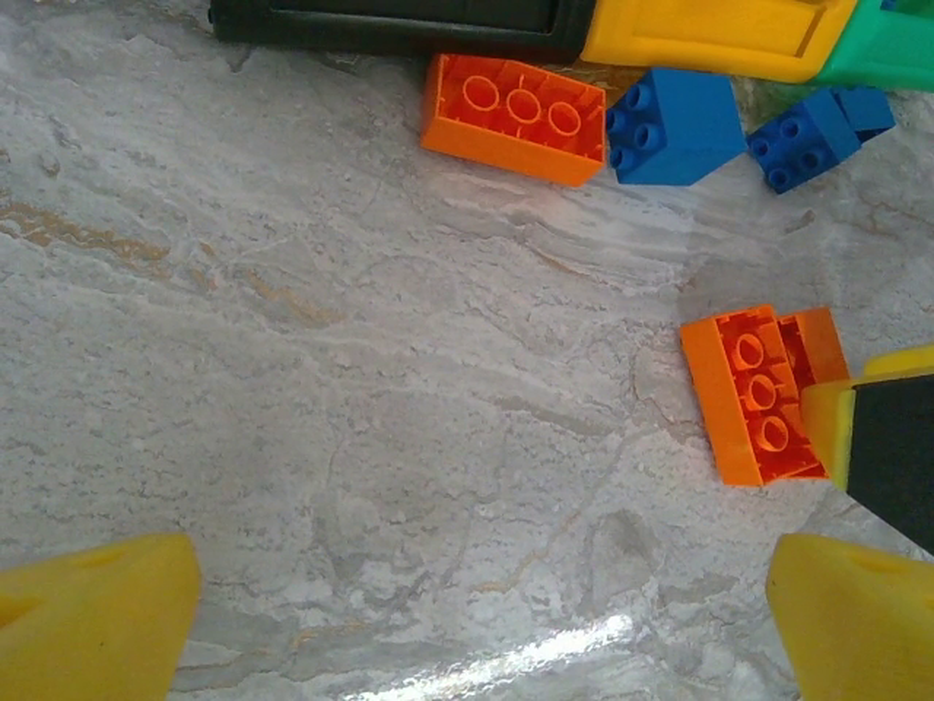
Query: Toward which side of the frame must the orange-red rectangular plastic brick located at (520, 117) be moved to get to the smaller blue plastic brick located at (809, 139)? Say left or right. Answer in JSON.
Result: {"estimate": "right"}
Query: The spot occupied by the orange-red rectangular plastic brick located at (520, 117) is where the larger blue plastic brick located at (673, 127) needs to end up; what move in the camera's left/right, up/down and forward/back directions gets it there? Give it in mm. No need to be exact. Count right and up and forward as positive. Answer in JSON.
Result: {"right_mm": -56, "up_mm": 1, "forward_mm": -5}
Query: Considering only vertical motion in the image, which direction moves the gripper away from the smaller blue plastic brick located at (809, 139)? Answer in JSON.
Result: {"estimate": "down"}
Query: If the gripper moves 100 mm straight forward, do its fingertips overshoot the position level with the smaller blue plastic brick located at (809, 139)? Answer in JSON.
Result: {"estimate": false}
